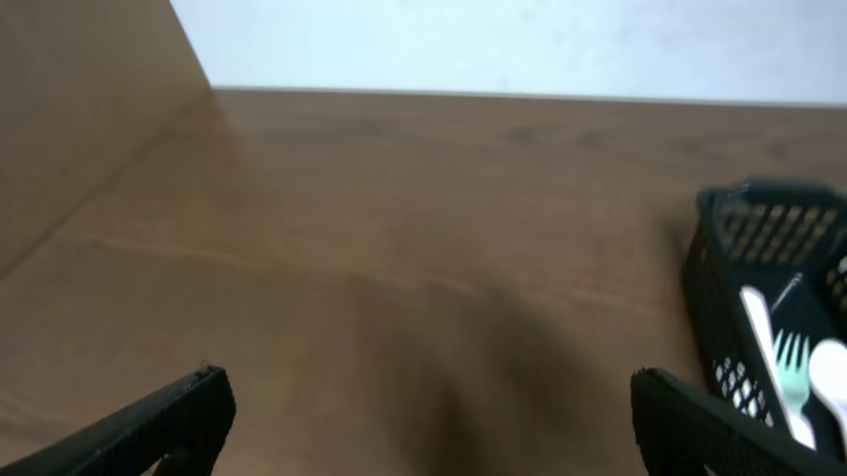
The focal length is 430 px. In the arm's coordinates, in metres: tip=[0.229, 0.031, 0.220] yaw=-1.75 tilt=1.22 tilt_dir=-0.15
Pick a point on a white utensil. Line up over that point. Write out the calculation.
White utensil: pixel (825, 384)
Where the gripper would land: below the image
Gap right in the image ≈ 0.267 m
Gap up in the image ≈ 0.094 m
Image right, in the arm's axes = (cos(yaw), sin(yaw)) = (cos(-1.75), sin(-1.75)) = (-0.178, -0.984)
Image up, in the arm's axes = (-sin(yaw), cos(yaw)) = (0.984, -0.178)
Move = gap right × image right + gap up × image up = 0.267 × (-0.178, -0.984) + 0.094 × (0.984, -0.178) = (0.045, -0.279) m
New position = tip + move = (0.229, 0.031) + (0.045, -0.279) = (0.274, -0.248) m
Length of the move = √(0.045² + (-0.279)²) = 0.283 m
Lined up already (within 0.02 m)? 0.283 ≥ 0.02, so no
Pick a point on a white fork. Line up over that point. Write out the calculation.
White fork: pixel (792, 364)
Where the gripper would land: below the image
Gap right in the image ≈ 0.255 m
Gap up in the image ≈ 0.110 m
Image right, in the arm's axes = (cos(yaw), sin(yaw)) = (cos(-1.75), sin(-1.75)) = (-0.178, -0.984)
Image up, in the arm's axes = (-sin(yaw), cos(yaw)) = (0.984, -0.178)
Move = gap right × image right + gap up × image up = 0.255 × (-0.178, -0.984) + 0.110 × (0.984, -0.178) = (0.063, -0.270) m
New position = tip + move = (0.229, 0.031) + (0.063, -0.270) = (0.292, -0.239) m
Length of the move = √(0.063² + (-0.270)²) = 0.277 m
Lined up already (within 0.02 m)? 0.277 ≥ 0.02, so no
